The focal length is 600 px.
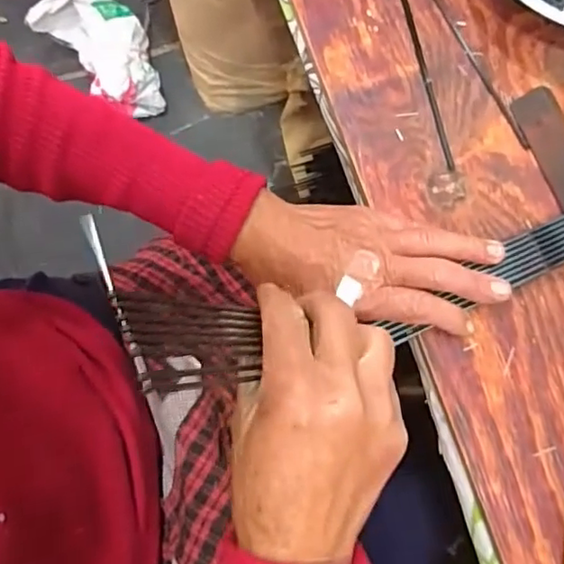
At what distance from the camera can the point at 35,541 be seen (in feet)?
1.065

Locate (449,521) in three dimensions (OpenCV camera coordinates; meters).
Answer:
(0.283, 0.397, 1.026)

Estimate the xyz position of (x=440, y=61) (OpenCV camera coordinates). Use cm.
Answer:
(12.2, -17.0, 44.5)

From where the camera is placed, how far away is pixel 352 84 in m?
0.446

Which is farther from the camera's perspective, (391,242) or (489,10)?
(489,10)

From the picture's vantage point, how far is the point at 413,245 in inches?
15.32

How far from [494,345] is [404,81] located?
8.08 inches

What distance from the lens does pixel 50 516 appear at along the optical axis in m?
0.353

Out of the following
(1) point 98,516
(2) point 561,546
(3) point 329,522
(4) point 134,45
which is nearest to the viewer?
(3) point 329,522

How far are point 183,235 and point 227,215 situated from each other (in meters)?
0.031

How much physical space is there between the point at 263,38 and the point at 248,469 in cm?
88.7

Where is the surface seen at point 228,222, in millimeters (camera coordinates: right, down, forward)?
(-33, -39, 383)

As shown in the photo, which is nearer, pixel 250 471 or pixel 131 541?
pixel 250 471

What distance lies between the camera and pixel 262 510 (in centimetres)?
27.7

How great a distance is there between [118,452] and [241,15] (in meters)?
0.771

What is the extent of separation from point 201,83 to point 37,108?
2.944 feet

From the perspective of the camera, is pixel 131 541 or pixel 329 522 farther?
pixel 131 541

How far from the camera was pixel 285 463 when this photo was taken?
273mm

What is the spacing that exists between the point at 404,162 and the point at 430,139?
26mm

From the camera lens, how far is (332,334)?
11.56 inches

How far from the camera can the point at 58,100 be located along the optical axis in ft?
1.285

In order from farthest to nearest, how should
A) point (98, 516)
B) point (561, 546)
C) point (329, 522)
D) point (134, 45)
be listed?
point (134, 45) > point (98, 516) > point (561, 546) > point (329, 522)

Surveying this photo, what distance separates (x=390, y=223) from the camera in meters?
0.405
